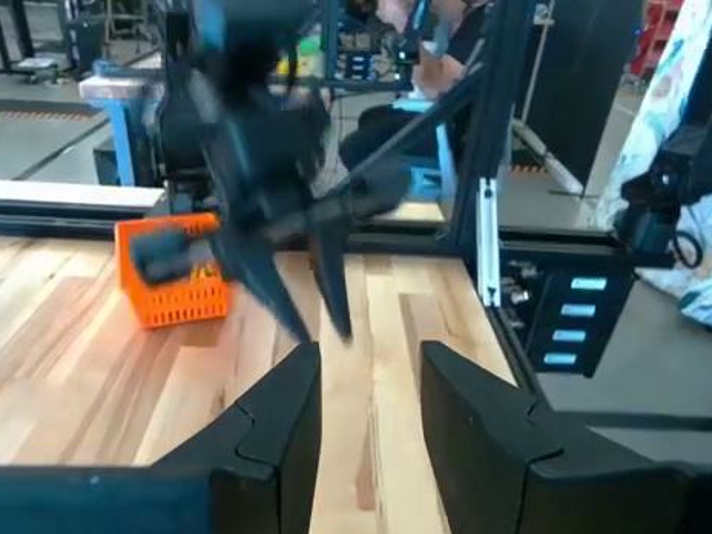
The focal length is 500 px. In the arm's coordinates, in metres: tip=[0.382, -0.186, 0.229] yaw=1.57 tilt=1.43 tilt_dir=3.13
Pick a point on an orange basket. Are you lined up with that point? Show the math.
Orange basket: at (191, 299)
Where the gripper would land if lowered straight down: below the image
Gap right in the image ~ -0.134 m
Gap up in the image ~ 0.339 m
Image right, in the arm's axes = (cos(yaw), sin(yaw)) = (cos(1.57), sin(1.57)) = (0.001, 1.000)
Image up, in the arm's axes = (-sin(yaw), cos(yaw)) = (-1.000, 0.001)
Move = gap right * image right + gap up * image up = -0.134 * (0.001, 1.000) + 0.339 * (-1.000, 0.001) = (-0.339, -0.134) m
New position = tip + move = (0.382, -0.186) + (-0.339, -0.134) = (0.043, -0.320) m
Distance to move = sqrt((-0.339)**2 + (-0.134)**2) = 0.365 m
Lined up (within 0.02 m)? 0.365 >= 0.02, so no
